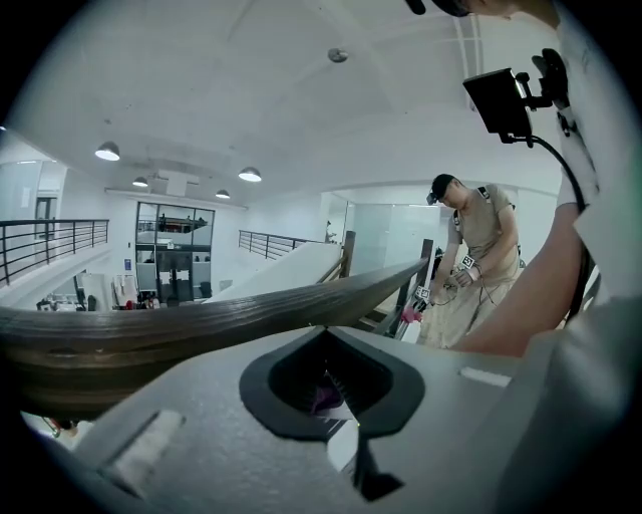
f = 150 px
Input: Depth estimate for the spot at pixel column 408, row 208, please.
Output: About 3.70 m from the camera.
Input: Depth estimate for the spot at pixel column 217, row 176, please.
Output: About 4.86 m from the camera.
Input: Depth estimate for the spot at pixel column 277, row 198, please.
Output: About 4.75 m from the camera.
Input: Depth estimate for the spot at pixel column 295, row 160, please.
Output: About 3.63 m from the camera.
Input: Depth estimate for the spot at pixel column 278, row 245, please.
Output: About 4.53 m from the camera.
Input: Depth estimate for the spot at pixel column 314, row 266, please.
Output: About 2.32 m from the camera.
